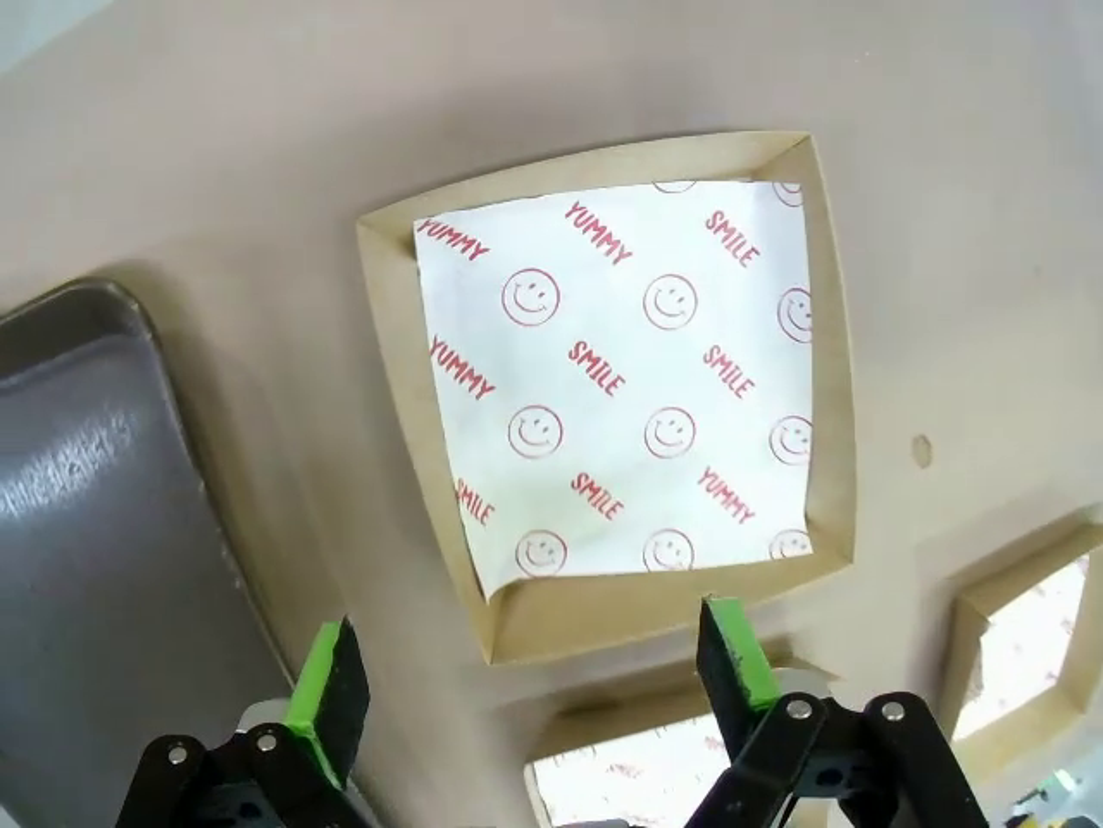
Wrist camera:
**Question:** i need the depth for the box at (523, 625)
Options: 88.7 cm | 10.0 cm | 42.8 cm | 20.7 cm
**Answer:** 20.7 cm

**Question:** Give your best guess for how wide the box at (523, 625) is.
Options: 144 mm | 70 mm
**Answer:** 144 mm

